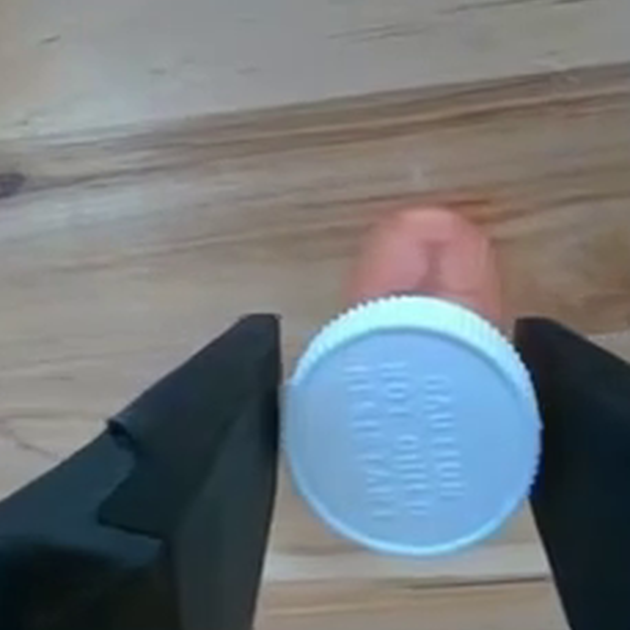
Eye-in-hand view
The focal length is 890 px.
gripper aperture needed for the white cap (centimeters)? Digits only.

2.5

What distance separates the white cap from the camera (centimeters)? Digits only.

8.8

